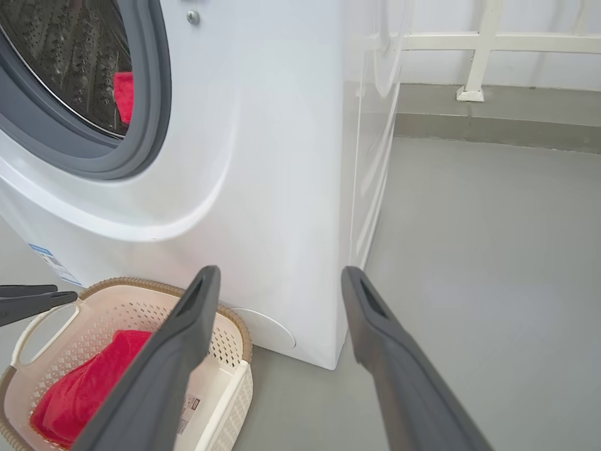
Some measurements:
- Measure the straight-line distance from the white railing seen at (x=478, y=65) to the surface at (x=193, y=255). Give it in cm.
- About 86.5 centimeters, straight-line.
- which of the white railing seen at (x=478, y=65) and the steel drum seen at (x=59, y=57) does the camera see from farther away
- My answer is the white railing.
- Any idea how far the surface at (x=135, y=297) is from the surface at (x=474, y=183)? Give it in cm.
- ~72.1 centimeters
